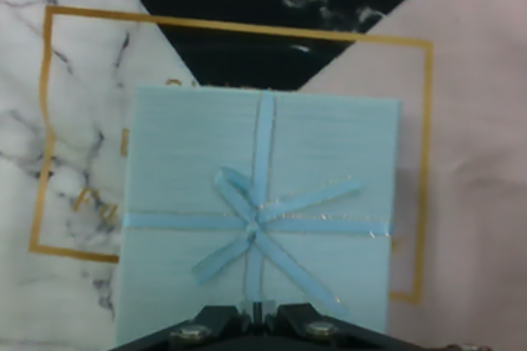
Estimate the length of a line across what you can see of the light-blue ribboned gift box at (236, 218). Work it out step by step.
True size ≈ 14.7 cm
Endpoints: (126, 212), (389, 228)
Apparent size = sqrt((389 - 126)^2 + (228 - 212)^2) = 263 px
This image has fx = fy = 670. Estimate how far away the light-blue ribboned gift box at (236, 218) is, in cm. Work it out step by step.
Depth = focal length * true size / apparent size = 670 * 14.7 / 263 = 37.4 cm
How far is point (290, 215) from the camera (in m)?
0.373
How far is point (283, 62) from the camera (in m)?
0.446
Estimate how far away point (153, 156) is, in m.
0.377
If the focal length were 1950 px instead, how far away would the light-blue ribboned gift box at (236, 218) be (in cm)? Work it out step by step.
Depth = focal length * true size / apparent size = 1950 * 14.7 / 263 = 109.0 cm
